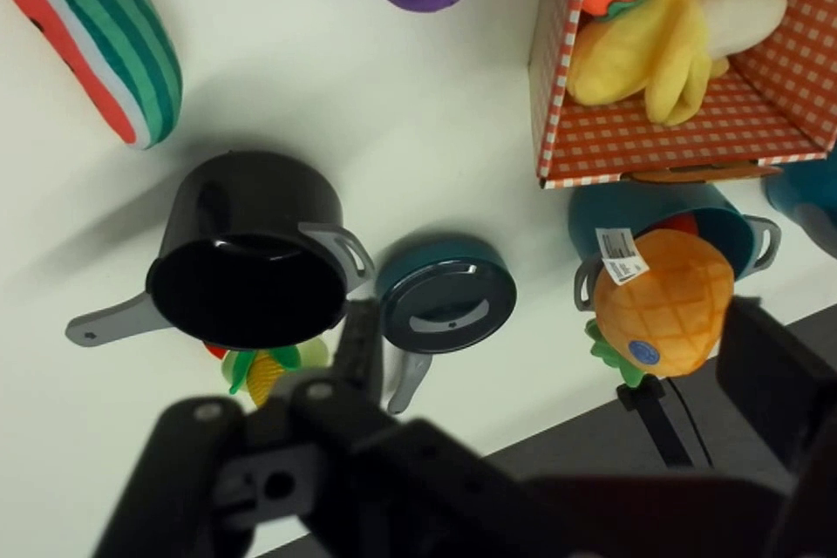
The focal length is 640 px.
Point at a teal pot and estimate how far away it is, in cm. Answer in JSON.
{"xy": [601, 207], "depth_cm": 45.8}
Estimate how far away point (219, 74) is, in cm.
38.0
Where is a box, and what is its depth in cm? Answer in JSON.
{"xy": [831, 43], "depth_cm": 35.7}
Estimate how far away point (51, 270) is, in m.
0.452
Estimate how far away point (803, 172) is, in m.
0.484
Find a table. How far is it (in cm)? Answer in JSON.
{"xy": [457, 105], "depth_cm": 42.6}
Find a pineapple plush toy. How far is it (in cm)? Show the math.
Pixel: (665, 305)
Edge pixels: (619, 353), (716, 248)
Span in pixels = √((716 - 619)² + (353 - 248)²) = 143 px
True span ≈ 8.7 cm
Distance from the camera = focal length × true span / span in pixels = 640 × 8.7 / 143 = 38.9 cm
